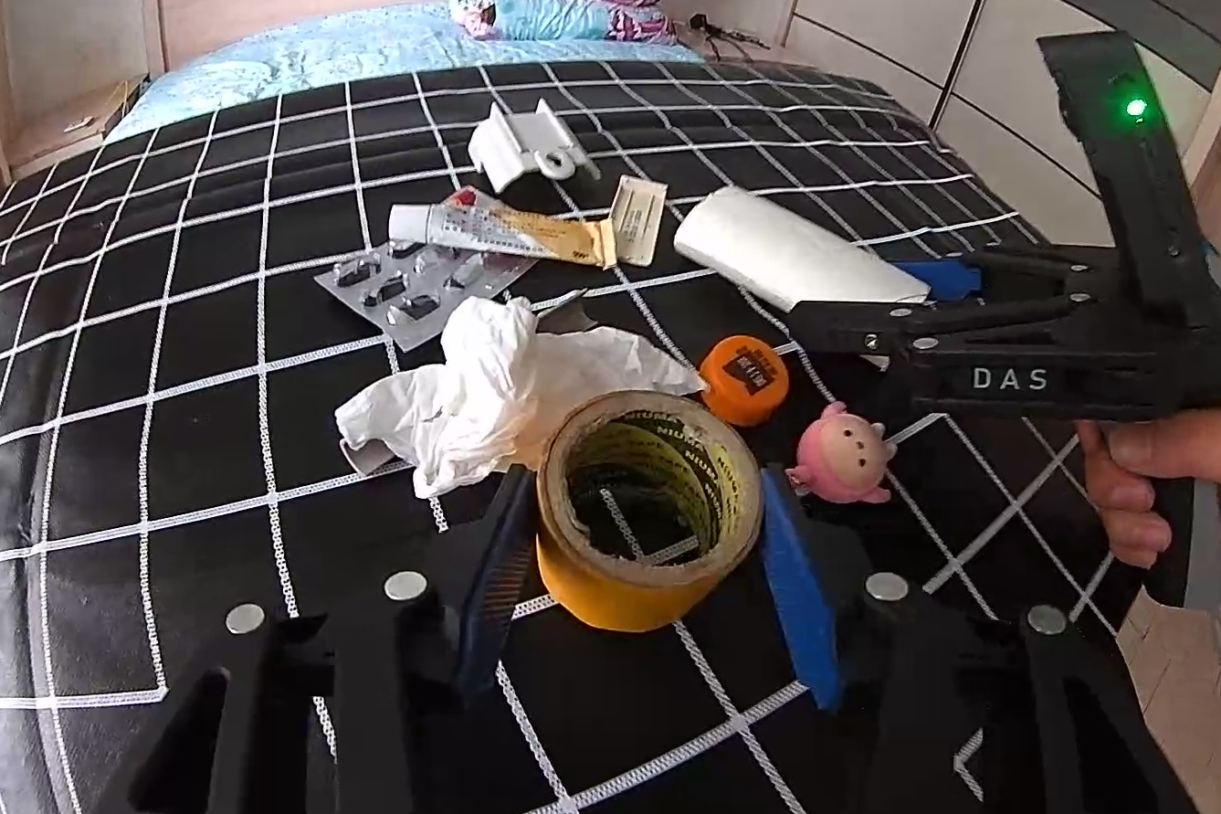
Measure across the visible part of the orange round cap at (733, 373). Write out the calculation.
Real size ≈ 3.0 cm
Endpoints: (708, 353), (778, 408)
Size in pixels = sqrt((778 - 708)^2 + (408 - 353)^2) = 89 px
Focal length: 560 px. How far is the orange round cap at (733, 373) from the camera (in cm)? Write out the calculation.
Distance from the camera = focal length * real size / size in pixels = 560 * 3.0 / 89 = 18.9 cm
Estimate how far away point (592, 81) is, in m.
0.371
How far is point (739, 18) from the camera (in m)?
1.989
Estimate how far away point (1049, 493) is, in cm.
18.8
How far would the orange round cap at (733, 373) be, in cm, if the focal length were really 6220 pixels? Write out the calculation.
Distance from the camera = focal length * real size / size in pixels = 6220 * 3.0 / 89 = 209.7 cm
